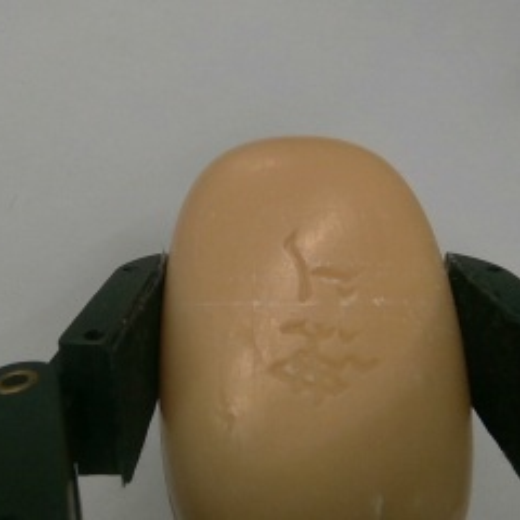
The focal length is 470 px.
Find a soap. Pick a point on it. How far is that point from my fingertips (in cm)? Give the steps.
Where the fingertips would meet: at (295, 291), depth ≈ 11.4 cm
Soap: at (315, 393), depth ≈ 6.8 cm
Ahead = object depth - fingertip depth = 6.8 - 11.4 = -4.6 cm
Right of the fingertips ≈ -0.1 cm
Down from the fingertips ≈ 1.2 cm
Distance = √(ahead² + right² + down²) = √((-4.6)² + (-0.1)² + 1.2²) = 4.8 cm
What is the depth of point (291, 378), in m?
0.069
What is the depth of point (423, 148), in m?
0.208
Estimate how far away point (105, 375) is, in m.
0.066
